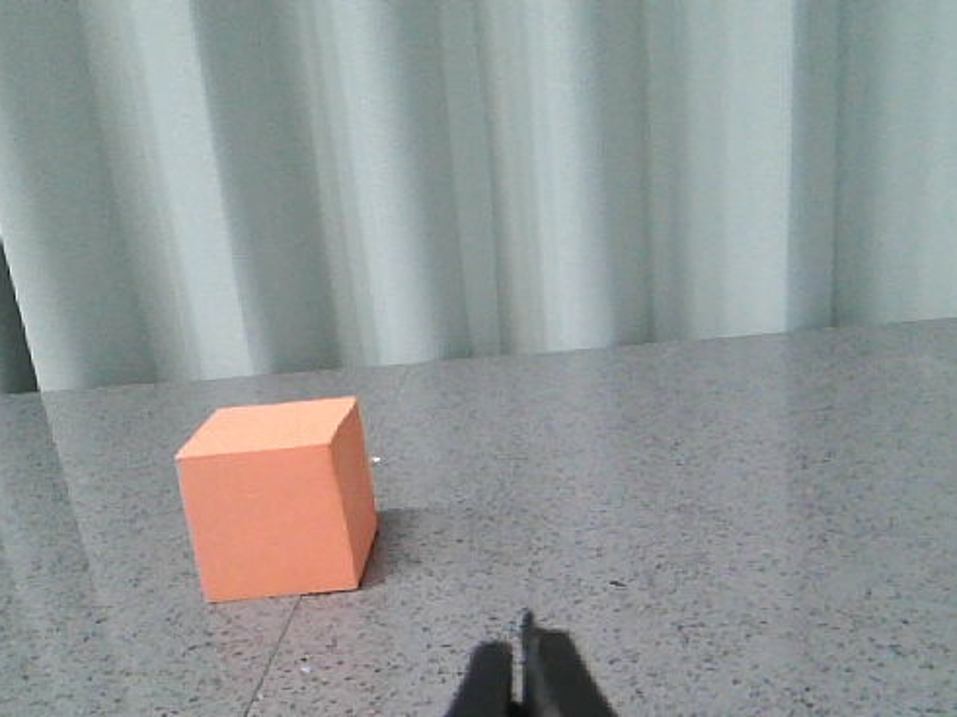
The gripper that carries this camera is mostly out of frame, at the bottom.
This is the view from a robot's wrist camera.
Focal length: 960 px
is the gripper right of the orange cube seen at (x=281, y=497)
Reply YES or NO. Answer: YES
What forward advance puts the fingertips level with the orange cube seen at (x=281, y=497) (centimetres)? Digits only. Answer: 23.8
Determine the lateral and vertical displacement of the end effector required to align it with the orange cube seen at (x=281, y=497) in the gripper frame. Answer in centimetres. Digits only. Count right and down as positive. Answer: -9.1, 7.7
